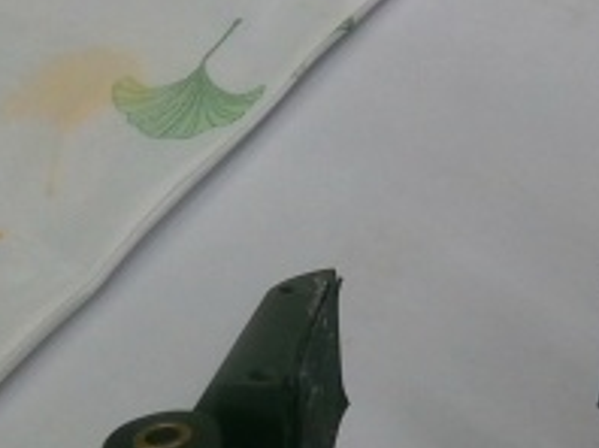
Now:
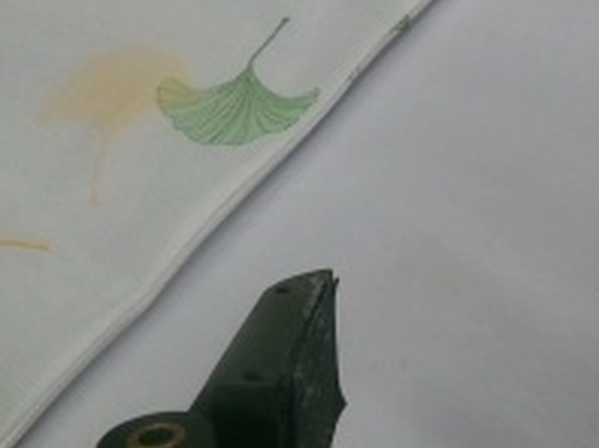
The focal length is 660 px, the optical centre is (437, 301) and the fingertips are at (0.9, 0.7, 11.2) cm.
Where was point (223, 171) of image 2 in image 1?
[172, 163]
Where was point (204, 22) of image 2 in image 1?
[158, 23]
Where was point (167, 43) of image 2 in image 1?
[123, 43]
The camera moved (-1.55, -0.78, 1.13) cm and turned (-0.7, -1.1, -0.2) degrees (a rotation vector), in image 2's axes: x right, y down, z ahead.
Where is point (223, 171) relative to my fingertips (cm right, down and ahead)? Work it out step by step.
In image 1: (172, 163)
Lens distortion: small
With the camera's turn undone = (172, 163) rotated by (0.7, 1.1, 0.2) degrees = (186, 155)
Shift in x = 186 - 223 = -37 px
Pixels from centre = 186 - 437 = -251 px
Depth = (focal length · move right - pixels from centre · move ahead) / shift = (660 · (-1.55) - (-251) · 1.13) / (-37) = (-1023 - (-283.63)) / (-37) = -739.37 / (-37) = 20.0 cm
Right of the camera = (x - centre x) · depth / focal length = (223 - 437) · 20.0 / 660 = -6.5 cm
Down from the camera = (y - centre y) · depth / focal length = (171 - 301) · 20.0 / 660 = -3.9 cm
Offset = (right, down, depth) - fingertips = (-6.5, -3.9, 20.0) - (0.9, 0.7, 11.2) = (-7.4, -4.6, 8.8) cm
Would the fingertips close on that exact spot? no
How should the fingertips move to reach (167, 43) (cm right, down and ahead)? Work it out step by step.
In image 1: (123, 43)
Lens distortion: small
With the camera's turn undone = (123, 43) rotated by (0.7, 1.1, 0.2) degrees = (138, 35)
Shift in x = 138 - 167 = -29 px
Pixels from centre = 138 - 437 = -299 px
Depth = (focal length · move right - pixels from centre · move ahead) / shift = (660 · (-1.55) - (-299) · 1.13) / (-29) = (-1023 - (-337.87)) / (-29) = -685.13 / (-29) = 23.6 cm
Right of the camera = (x - centre x) · depth / focal length = (167 - 437) · 23.6 / 660 = -9.7 cm
Down from the camera = (y - centre y) · depth / focal length = (43 - 301) · 23.6 / 660 = -9.2 cm
Offset = (right, down, depth) - fingertips = (-9.7, -9.2, 23.6) - (0.9, 0.7, 11.2) = (-10.6, -9.9, 12.4) cm
Would the fingertips close on that exact spot? no
